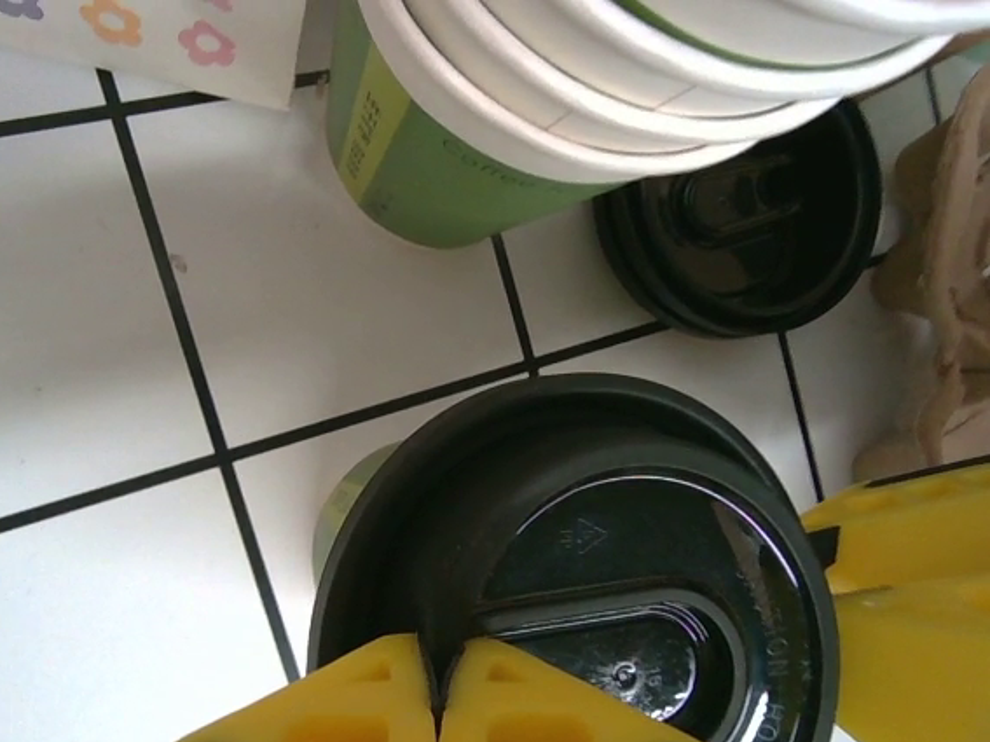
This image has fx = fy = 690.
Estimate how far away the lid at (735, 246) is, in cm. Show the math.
Physical size: about 8.3 cm
Edges: (626, 289), (880, 191)
Size in the image = sqrt((880 - 626)^2 + (289 - 191)^2) = 272 px
Distance from the camera = focal length * physical size / size in the image = 690 * 8.3 / 272 = 21.1 cm
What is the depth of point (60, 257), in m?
0.177
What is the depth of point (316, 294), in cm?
19.5
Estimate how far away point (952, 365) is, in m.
0.229
